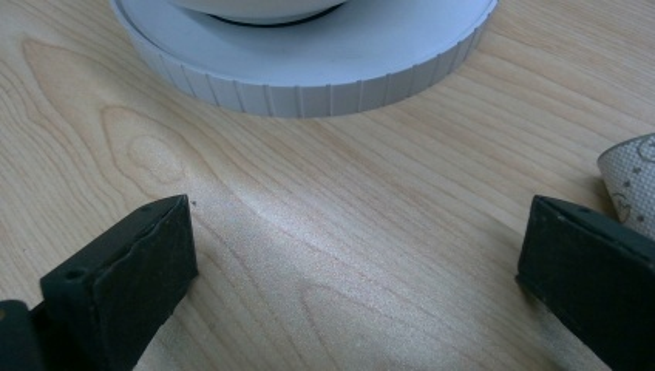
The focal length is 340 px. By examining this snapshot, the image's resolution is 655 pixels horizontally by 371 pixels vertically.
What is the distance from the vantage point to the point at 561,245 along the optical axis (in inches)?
2.77

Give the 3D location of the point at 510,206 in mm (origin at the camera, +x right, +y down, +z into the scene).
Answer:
(57, 7, 104)

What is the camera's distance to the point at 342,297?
0.092 m

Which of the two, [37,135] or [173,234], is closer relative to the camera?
[173,234]

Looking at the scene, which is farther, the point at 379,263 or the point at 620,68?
the point at 620,68

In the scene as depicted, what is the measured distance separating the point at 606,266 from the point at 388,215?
0.053 metres

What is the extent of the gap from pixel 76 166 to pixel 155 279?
71 millimetres

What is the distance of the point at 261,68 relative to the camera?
0.372 ft

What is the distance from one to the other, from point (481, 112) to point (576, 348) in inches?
3.04

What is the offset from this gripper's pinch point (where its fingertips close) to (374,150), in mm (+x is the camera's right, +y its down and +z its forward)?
(7, -18, 1)

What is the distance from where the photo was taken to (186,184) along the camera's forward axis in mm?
108

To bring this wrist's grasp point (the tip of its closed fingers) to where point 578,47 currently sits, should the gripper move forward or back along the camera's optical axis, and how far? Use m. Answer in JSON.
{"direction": "forward", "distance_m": 0.023}

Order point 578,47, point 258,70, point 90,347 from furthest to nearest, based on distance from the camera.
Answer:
point 578,47 > point 258,70 > point 90,347

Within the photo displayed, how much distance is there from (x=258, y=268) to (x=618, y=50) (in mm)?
162

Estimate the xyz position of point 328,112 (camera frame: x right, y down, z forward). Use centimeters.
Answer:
(0.0, -2.5, 11.7)

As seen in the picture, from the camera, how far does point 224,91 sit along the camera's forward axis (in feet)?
0.377

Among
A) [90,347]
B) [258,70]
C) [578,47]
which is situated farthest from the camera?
[578,47]

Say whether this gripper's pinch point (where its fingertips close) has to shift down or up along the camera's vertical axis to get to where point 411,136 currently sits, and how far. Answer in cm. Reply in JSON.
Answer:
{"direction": "up", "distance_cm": 2.3}

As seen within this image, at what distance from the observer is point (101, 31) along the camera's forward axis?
0.141 m

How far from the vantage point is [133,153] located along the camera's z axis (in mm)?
113

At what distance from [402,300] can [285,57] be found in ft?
0.284

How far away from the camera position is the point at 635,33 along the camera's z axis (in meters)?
0.139

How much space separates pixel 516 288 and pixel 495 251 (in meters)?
0.011

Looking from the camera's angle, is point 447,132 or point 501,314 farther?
point 447,132

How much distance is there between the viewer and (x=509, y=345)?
0.086 m

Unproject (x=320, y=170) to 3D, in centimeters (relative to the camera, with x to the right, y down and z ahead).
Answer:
(-0.2, -0.5, 11.0)

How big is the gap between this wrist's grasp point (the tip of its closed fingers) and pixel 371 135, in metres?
0.025
